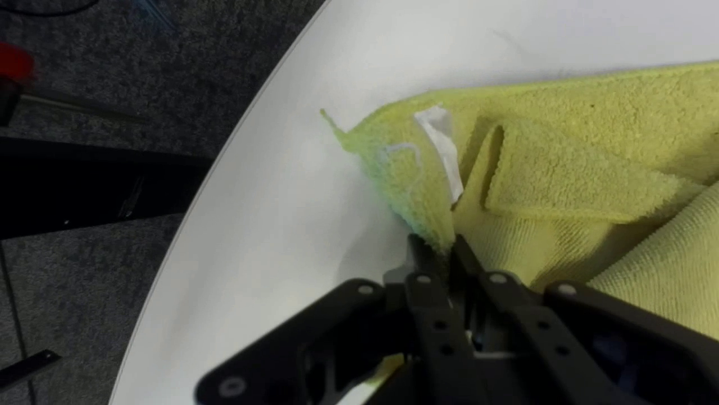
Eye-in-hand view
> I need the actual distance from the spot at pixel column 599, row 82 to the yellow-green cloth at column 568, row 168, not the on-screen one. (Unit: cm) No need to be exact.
About 4 cm, straight-line.
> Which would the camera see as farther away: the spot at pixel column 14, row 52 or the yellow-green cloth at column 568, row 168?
The more distant is the spot at pixel column 14, row 52.
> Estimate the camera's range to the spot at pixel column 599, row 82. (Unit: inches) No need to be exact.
Looks like 7 in.
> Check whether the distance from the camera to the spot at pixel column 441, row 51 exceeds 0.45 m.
no
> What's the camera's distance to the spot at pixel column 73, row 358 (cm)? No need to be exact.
Depth: 108 cm.
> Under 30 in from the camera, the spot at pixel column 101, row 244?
no
